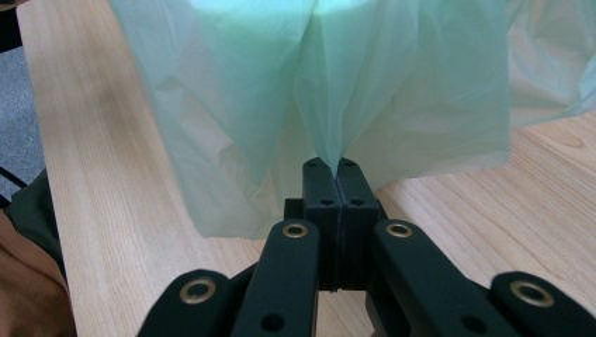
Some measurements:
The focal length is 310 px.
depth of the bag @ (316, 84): 96 mm
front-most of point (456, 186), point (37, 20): point (456, 186)
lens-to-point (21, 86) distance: 1272 mm
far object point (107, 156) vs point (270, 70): point (107, 156)
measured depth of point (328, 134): 105 mm
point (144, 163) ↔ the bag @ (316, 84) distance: 195 mm
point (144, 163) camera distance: 242 mm
